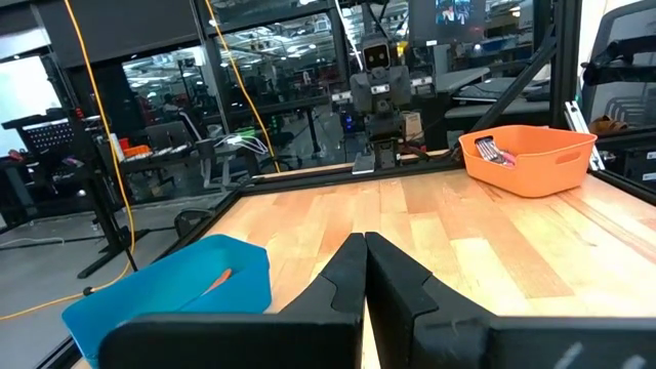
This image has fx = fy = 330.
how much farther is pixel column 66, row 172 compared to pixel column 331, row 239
167.2 centimetres
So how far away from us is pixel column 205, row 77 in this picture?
354.2 centimetres
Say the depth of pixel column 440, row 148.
110.7 centimetres
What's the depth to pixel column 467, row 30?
122.3 centimetres
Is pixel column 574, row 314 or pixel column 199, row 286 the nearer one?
Pixel column 574, row 314
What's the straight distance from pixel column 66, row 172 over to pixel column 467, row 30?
252.9 centimetres
